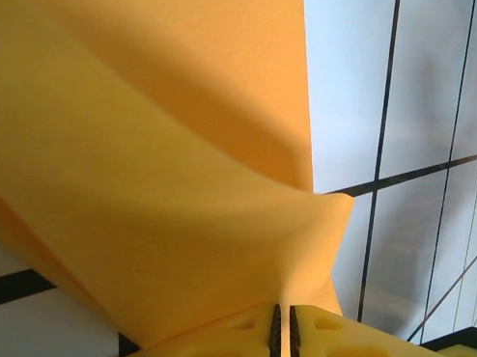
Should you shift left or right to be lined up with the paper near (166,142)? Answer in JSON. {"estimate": "left"}
